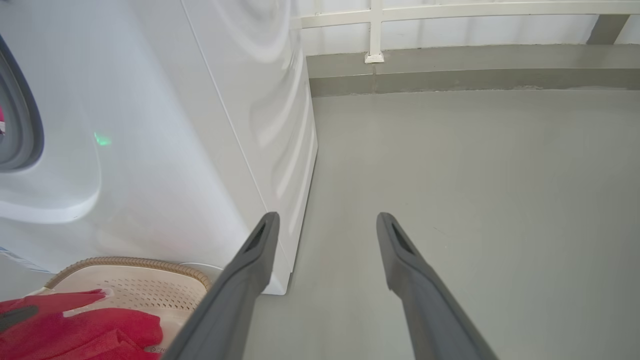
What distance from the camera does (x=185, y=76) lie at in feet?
0.555

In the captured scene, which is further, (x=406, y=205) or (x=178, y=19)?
(x=406, y=205)

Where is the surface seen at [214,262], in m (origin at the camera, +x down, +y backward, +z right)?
(0.116, -0.342, -0.144)

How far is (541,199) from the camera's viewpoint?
1.601 ft

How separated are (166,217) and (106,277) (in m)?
0.245

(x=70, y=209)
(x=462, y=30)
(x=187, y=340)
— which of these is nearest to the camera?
(x=187, y=340)

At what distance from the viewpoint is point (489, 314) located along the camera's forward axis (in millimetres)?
362

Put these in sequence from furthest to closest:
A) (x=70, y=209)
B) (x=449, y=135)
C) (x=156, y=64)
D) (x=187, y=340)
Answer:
(x=449, y=135)
(x=70, y=209)
(x=156, y=64)
(x=187, y=340)

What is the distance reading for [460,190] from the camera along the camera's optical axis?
0.533 metres

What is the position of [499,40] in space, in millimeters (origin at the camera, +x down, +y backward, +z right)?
(-531, -894, 696)

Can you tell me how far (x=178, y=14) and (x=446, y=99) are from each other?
82.9 cm

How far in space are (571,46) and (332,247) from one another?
113.8 centimetres

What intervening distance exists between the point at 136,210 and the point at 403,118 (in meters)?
0.705

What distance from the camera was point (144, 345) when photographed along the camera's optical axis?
0.374m

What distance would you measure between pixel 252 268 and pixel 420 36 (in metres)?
1.102

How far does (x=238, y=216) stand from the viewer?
0.252 metres

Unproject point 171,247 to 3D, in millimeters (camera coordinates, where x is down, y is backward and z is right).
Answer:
(90, -325, -195)

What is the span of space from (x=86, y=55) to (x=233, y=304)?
7.03 inches

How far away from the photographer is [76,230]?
325 mm

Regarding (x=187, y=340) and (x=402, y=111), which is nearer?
(x=187, y=340)

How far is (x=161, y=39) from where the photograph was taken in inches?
5.75

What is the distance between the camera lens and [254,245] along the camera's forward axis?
0.080 m

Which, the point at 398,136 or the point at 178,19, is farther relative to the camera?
the point at 398,136
